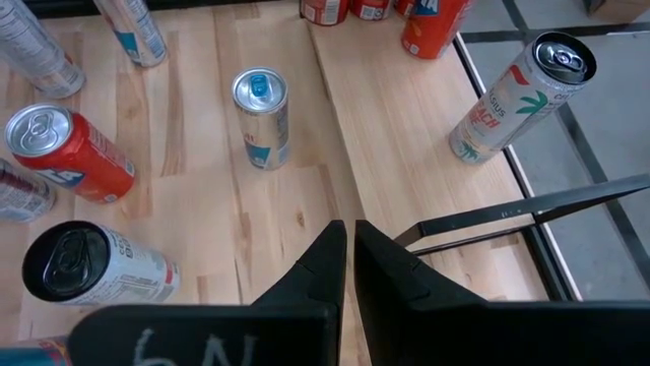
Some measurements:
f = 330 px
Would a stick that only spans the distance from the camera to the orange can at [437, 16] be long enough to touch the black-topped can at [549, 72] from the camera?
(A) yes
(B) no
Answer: A
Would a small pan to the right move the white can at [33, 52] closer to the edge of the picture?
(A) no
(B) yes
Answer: B
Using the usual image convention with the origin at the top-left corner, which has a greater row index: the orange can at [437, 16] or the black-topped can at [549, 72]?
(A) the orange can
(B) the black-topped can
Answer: B
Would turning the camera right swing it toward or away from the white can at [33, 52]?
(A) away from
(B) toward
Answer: A
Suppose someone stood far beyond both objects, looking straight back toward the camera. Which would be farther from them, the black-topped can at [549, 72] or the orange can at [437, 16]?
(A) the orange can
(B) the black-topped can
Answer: B
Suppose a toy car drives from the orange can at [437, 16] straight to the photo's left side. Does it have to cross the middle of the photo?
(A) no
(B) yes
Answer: B
